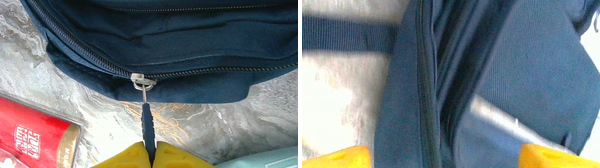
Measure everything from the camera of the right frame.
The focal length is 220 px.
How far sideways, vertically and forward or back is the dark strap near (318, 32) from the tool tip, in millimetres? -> 76 to the left, 34 up, 66 forward
